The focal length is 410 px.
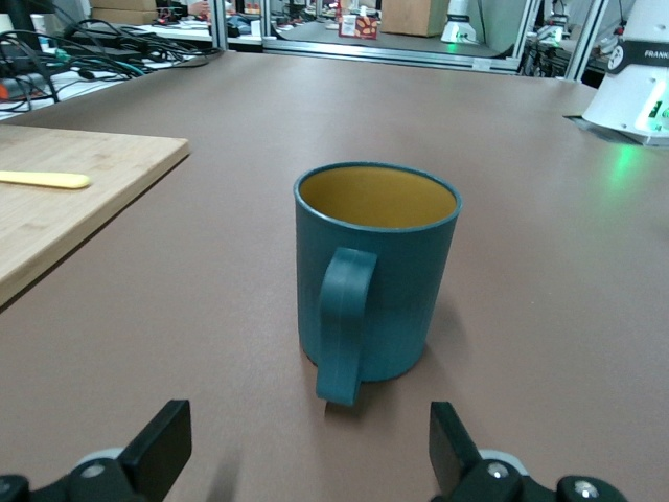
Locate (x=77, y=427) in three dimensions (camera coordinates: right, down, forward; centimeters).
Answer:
(-11.9, 7.8, 18.3)

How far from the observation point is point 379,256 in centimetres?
17.0

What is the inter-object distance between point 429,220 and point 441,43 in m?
2.395

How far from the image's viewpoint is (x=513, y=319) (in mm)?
267

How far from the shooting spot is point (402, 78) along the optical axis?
109.8 centimetres

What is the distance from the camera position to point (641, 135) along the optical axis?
687 millimetres

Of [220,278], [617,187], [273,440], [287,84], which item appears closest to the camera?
[273,440]

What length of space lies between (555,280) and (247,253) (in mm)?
239

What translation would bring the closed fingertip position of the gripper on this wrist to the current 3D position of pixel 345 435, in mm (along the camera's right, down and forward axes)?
(14, 22, 25)

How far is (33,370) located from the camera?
0.682 ft

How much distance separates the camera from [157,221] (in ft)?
1.148

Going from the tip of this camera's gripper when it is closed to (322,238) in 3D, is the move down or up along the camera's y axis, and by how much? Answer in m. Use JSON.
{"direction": "up", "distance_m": 0.069}

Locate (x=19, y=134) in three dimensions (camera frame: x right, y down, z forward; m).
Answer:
(-0.374, -0.142, 0.472)

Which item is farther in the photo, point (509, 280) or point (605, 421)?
point (509, 280)

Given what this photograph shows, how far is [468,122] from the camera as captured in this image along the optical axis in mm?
731

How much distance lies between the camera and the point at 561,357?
9.47 inches

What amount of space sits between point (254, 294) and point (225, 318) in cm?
2.9

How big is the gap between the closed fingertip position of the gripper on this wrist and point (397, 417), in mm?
56

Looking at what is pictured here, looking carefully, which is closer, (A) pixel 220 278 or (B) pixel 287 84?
(A) pixel 220 278

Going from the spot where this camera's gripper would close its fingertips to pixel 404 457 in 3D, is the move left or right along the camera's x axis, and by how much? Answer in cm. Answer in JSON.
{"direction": "right", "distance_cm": 4.0}

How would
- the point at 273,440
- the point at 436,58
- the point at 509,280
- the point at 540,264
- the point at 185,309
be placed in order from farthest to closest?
the point at 436,58 > the point at 540,264 > the point at 509,280 > the point at 185,309 > the point at 273,440

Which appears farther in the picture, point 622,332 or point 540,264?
point 540,264

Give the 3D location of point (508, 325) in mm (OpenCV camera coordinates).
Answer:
(111, 46, 262)

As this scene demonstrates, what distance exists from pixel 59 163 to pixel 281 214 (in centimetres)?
23.6

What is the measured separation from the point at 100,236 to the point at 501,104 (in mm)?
863

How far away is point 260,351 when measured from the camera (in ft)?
0.753

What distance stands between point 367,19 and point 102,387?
8.002 feet
